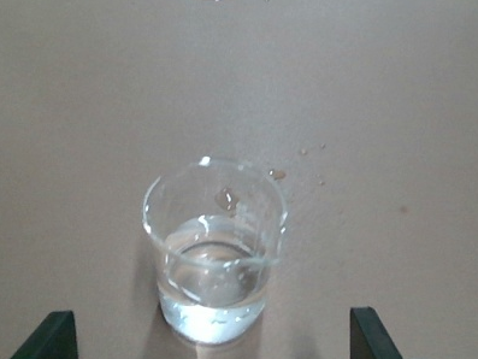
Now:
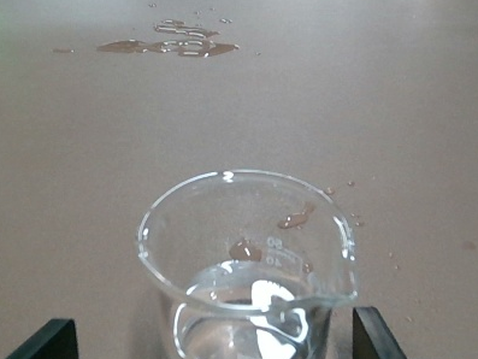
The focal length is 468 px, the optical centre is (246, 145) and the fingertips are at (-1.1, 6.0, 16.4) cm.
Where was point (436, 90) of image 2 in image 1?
[423, 57]
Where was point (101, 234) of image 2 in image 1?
[114, 175]
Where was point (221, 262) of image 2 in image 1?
[202, 215]
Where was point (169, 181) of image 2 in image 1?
[173, 130]
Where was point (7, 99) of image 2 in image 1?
[36, 34]
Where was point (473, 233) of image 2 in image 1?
[411, 199]
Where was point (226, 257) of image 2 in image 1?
[209, 207]
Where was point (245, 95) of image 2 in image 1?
[248, 48]
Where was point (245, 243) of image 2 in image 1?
[227, 190]
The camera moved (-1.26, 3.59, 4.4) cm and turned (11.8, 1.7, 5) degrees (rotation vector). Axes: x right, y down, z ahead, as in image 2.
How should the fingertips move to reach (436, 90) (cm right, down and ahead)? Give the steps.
Same point in image 1: (423, 57)
Lens distortion: small
Corrected for the turn = (423, 57) rotated by (-11.8, -1.7, -5) degrees = (400, 141)
Disparity in y = 141 − 90 = 51 px
Pixels from centre = 141 − 145 = -4 px
Depth = (focal length × move down − pixels from centre × move ahead) / disparity = (468 × 3.59 − (-4) × 4.4) / 51 = (1680.12 − (-17.6)) / 51 = 1697.72 / 51 = 33.3 cm
Right of the camera = (x − centre x) × depth / focal length = (436 − 246) × 33.3 / 468 = 13.5 cm
Down from the camera = (y − centre y) × depth / focal length = (90 − 145) × 33.3 / 468 = -3.9 cm
Offset = (right, down, depth) − fingertips = (13.5, -3.9, 33.3) − (-1.1, 6.0, 16.4) = (14.6, -9.9, 16.9) cm
If I closed now, would that point be between the fingertips? no
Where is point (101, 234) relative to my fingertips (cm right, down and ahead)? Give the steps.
Same point in image 1: (114, 175)
Lens distortion: small
Corrected for the turn = (114, 175) rotated by (-11.8, -1.7, -5) degrees = (101, 288)
Disparity in y = 288 − 234 = 54 px
Pixels from centre = 288 − 145 = 143 px
Depth = (focal length × move down − pixels from centre × move ahead) / disparity = (468 × 3.59 − 143 × 4.4) / 54 = (1680.12 − 629.2) / 54 = 1050.92 / 54 = 19.5 cm
Right of the camera = (x − centre x) × depth / focal length = (101 − 246) × 19.5 / 468 = -6.0 cm
Down from the camera = (y − centre y) × depth / focal length = (234 − 145) × 19.5 / 468 = 3.7 cm
Offset = (right, down, depth) − fingertips = (-6.0, 3.7, 19.5) − (-1.1, 6.0, 16.4) = (-4.9, -2.3, 3.1) cm
If I closed now, would that point be between the fingertips? no
